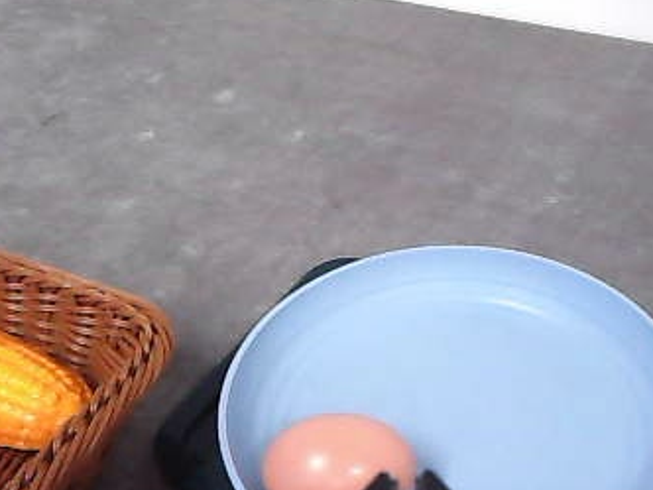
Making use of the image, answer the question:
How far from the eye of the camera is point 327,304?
43.5 centimetres

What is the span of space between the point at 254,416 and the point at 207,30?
0.45 metres

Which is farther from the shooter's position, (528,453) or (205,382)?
(205,382)

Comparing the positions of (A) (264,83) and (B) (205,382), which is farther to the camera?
(A) (264,83)

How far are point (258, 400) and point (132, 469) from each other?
62 millimetres

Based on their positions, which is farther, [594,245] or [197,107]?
[197,107]

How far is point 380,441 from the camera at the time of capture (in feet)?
1.11

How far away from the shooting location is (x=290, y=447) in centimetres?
33.9

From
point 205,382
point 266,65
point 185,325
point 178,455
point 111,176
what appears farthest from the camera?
point 266,65

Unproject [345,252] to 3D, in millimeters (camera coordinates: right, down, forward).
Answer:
(11, 4, 506)

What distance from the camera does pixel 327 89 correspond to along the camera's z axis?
66.4cm

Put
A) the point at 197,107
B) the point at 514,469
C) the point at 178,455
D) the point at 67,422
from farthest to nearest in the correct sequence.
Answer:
the point at 197,107, the point at 178,455, the point at 514,469, the point at 67,422

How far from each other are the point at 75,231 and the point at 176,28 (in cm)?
28.2

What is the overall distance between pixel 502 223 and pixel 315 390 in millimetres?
174

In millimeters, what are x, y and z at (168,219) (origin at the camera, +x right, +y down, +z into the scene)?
(-94, -15, 546)

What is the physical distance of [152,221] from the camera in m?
0.55

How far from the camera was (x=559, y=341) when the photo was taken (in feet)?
1.36

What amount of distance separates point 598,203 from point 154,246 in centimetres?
26.4

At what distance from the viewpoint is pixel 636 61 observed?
0.66 m

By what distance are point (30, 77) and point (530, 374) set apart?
0.48 meters

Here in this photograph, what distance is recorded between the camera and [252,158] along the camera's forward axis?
1.951 feet

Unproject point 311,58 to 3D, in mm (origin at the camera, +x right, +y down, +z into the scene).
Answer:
(-11, -145, 705)

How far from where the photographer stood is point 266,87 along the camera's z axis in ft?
2.20
